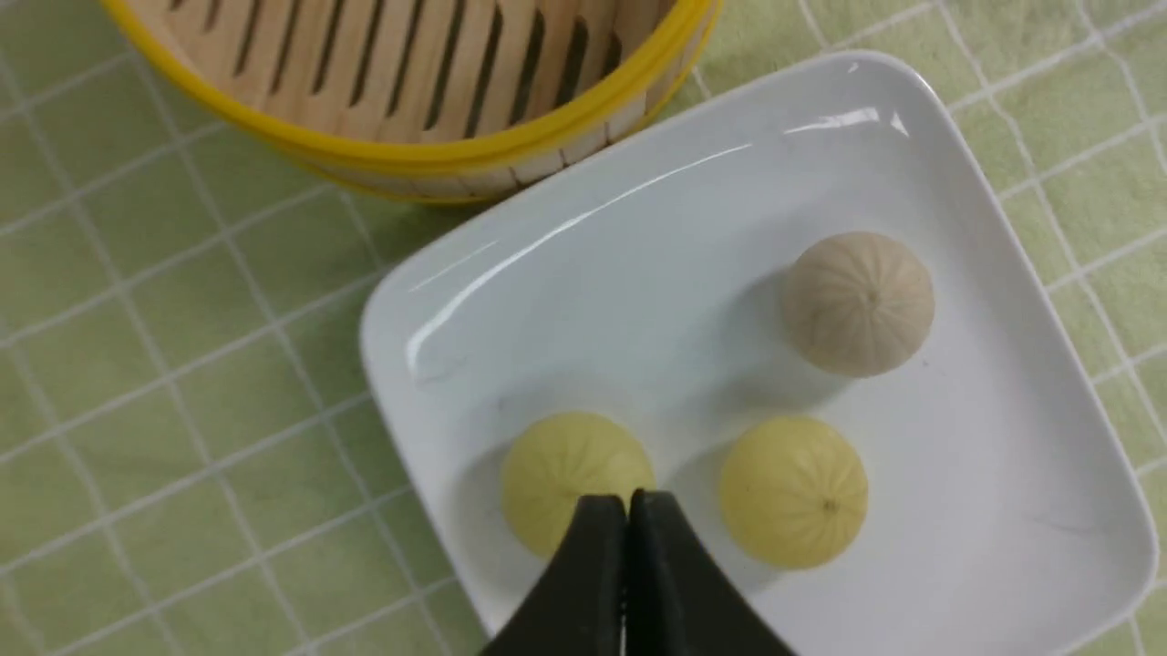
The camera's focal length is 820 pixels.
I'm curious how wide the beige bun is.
2.1 in

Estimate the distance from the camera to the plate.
12.6 in

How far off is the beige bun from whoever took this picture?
11.0 in

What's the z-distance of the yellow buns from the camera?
11.2 in

